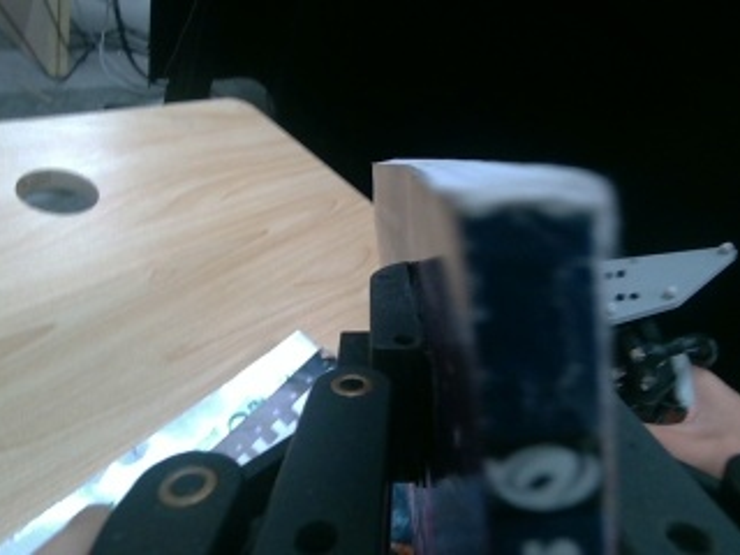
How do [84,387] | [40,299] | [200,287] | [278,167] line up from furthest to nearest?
1. [278,167]
2. [200,287]
3. [40,299]
4. [84,387]

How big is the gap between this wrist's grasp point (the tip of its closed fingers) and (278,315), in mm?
259

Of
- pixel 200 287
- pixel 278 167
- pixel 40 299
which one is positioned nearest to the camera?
pixel 40 299

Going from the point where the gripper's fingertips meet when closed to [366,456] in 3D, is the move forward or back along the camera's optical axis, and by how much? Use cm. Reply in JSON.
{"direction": "back", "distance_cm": 5.3}

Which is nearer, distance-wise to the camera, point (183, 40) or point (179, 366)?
point (179, 366)

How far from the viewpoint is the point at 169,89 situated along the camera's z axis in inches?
56.71

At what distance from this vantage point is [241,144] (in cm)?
49.6

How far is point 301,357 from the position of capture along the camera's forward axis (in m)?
0.308

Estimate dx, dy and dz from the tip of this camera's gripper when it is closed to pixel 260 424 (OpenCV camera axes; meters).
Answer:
(-0.068, 0.069, 0.147)

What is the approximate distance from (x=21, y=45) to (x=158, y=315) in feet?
5.233

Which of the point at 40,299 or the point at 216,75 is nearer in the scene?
the point at 40,299

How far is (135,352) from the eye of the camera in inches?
11.54

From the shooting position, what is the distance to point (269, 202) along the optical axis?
44.9 cm

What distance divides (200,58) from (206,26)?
0.099 metres

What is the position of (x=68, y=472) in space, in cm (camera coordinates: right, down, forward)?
(-14.1, 9.2, 23.6)

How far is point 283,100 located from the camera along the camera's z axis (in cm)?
160.1

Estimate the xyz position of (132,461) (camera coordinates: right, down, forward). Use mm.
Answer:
(-110, 85, 233)

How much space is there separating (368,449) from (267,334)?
290 mm

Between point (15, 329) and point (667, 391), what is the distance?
0.355m

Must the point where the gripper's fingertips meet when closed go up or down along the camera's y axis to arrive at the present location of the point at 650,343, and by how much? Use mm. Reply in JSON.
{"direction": "down", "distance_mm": 28}

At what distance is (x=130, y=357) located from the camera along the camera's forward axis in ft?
0.952

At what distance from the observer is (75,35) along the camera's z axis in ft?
5.320

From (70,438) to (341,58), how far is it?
4.197 ft

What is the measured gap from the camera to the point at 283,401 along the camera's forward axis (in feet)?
0.901

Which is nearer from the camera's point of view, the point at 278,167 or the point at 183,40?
the point at 278,167

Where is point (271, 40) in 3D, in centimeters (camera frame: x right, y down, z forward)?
(-30.0, -72.7, 153.8)

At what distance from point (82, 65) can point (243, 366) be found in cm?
167.3
